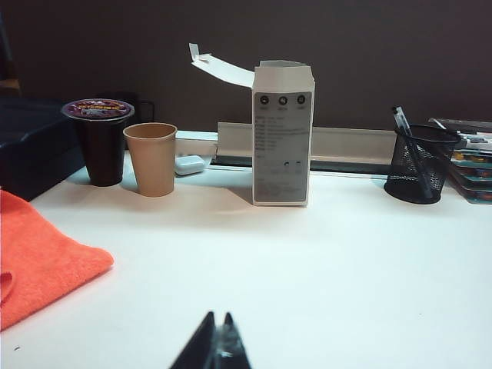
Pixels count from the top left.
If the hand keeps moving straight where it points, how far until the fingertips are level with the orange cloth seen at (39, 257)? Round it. 21cm.
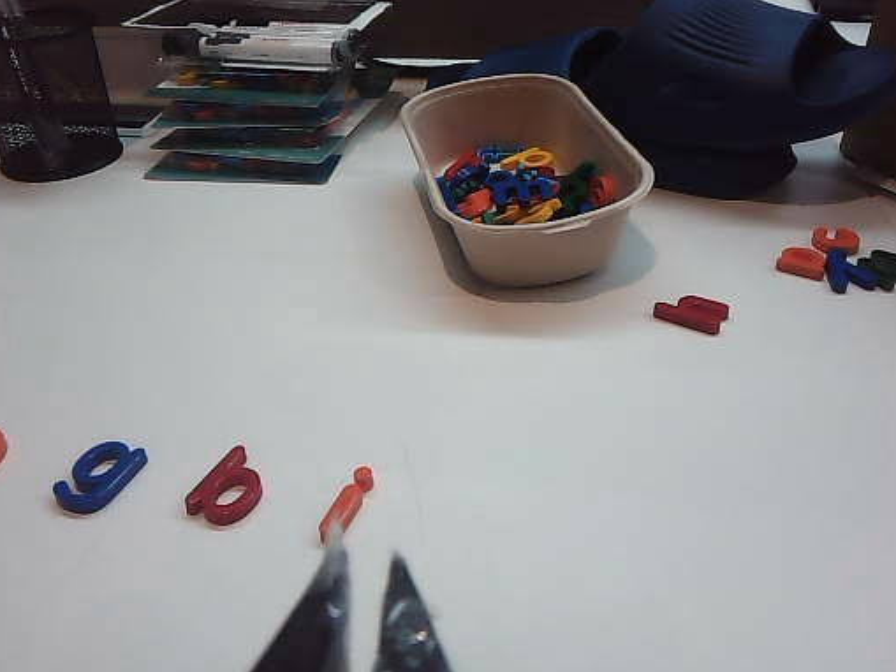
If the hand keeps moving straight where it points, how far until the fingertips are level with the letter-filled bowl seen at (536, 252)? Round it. 28cm.
